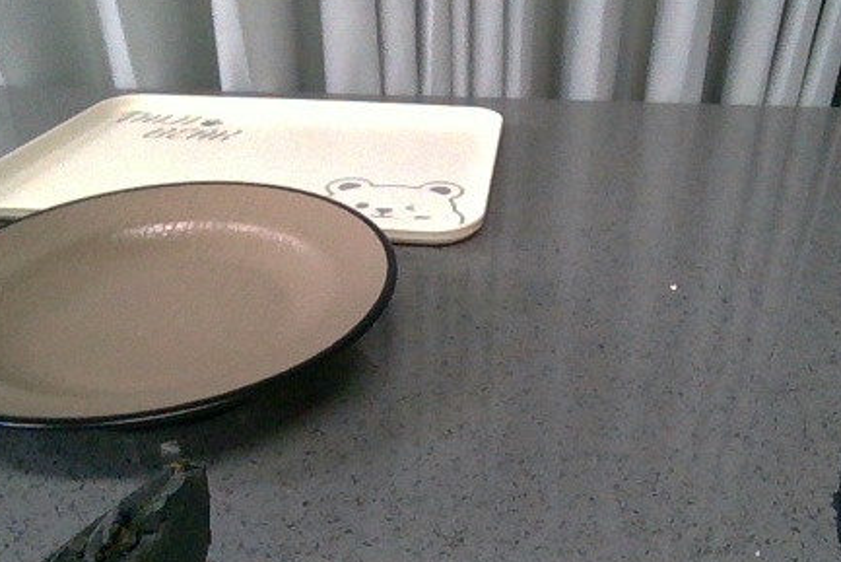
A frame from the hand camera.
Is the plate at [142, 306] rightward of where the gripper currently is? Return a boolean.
false
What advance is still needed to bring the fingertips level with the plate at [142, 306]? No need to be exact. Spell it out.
twenty-six centimetres
